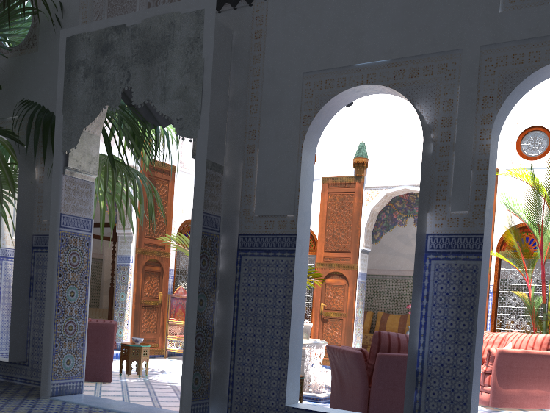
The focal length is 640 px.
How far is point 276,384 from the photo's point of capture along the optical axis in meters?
3.51

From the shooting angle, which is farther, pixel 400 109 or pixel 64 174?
pixel 400 109

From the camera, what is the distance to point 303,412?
11.1ft

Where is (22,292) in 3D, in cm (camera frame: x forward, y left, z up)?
(461, 184, -62)

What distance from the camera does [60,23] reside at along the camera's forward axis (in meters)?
4.86

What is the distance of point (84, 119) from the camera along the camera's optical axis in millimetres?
4193

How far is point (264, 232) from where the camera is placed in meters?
3.71

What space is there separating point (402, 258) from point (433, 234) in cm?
743

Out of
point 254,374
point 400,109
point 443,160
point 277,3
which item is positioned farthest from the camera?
point 400,109

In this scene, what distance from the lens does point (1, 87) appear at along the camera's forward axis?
5120mm

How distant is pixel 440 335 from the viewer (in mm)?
3100

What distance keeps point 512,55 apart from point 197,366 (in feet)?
7.45

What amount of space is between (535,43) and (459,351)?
1447mm

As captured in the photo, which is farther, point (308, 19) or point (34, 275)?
point (34, 275)

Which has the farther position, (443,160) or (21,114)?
(21,114)

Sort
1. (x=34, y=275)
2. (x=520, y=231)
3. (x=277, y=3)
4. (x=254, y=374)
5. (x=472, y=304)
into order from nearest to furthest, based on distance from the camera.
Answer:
1. (x=472, y=304)
2. (x=254, y=374)
3. (x=277, y=3)
4. (x=34, y=275)
5. (x=520, y=231)

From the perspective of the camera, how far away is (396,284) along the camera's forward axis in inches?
412

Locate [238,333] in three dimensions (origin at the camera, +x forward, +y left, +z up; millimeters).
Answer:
(3690, 214, -733)

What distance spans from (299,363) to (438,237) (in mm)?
989

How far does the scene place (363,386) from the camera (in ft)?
12.7

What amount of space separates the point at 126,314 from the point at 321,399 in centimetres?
348

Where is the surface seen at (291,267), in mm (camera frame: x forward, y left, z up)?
(3585, -90, -340)

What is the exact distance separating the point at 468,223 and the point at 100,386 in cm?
352
